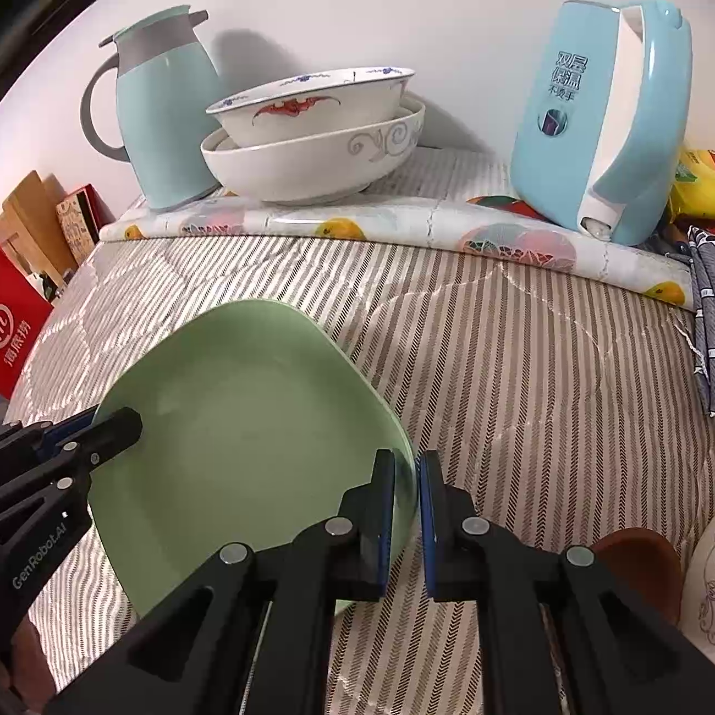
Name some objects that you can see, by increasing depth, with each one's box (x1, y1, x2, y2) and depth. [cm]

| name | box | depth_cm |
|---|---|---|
| brown bowl | [592, 528, 683, 625] | 10.8 |
| white bowl | [206, 67, 415, 147] | 16.2 |
| white bowl | [201, 98, 425, 204] | 19.2 |
| red snack bag | [466, 195, 548, 222] | 26.0 |

